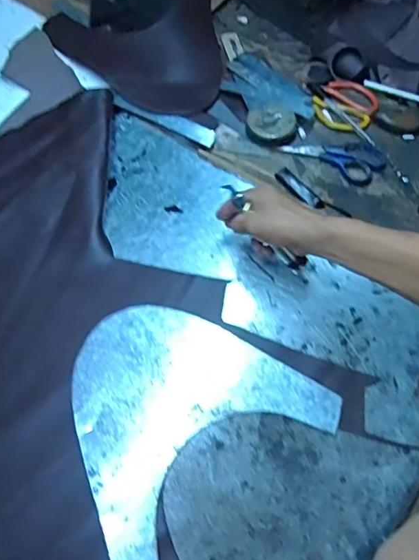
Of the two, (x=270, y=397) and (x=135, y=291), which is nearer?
(x=270, y=397)

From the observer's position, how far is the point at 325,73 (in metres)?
0.77

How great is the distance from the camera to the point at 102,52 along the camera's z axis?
29.45 inches

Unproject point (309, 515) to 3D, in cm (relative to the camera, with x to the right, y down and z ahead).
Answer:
(10.7, 25.0, 48.2)

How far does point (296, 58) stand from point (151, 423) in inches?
26.09

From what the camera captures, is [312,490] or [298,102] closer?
[312,490]

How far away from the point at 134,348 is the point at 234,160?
34.1 cm

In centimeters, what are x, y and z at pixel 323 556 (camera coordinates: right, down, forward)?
(11.6, 28.4, 46.4)

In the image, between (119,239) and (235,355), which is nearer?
(235,355)

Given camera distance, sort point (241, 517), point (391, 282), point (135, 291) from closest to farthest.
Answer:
point (391, 282) < point (241, 517) < point (135, 291)

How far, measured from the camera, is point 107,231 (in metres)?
0.66

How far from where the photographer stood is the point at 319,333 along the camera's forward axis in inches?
22.42

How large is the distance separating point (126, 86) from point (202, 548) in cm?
65.5

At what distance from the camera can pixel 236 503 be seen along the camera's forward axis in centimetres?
49.5

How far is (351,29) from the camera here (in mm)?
821

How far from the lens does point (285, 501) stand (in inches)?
19.30

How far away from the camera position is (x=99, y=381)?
0.56 meters

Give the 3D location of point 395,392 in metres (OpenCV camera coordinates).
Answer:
(0.215, 0.131, 0.529)

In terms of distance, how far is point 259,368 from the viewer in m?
0.55

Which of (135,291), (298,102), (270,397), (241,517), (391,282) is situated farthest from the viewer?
(298,102)

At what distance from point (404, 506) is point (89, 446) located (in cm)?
34.7

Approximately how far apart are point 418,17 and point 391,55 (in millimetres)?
80

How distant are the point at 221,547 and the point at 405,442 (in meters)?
0.23
